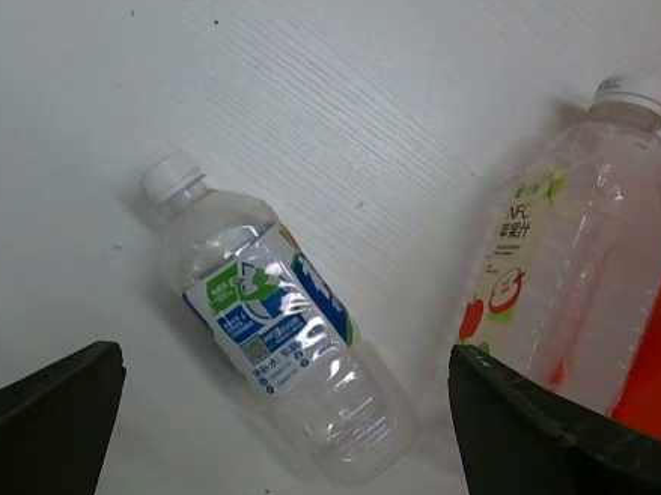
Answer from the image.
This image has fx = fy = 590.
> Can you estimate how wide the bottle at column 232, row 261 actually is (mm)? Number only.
59
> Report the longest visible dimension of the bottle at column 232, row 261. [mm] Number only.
192
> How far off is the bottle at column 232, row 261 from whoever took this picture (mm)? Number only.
280
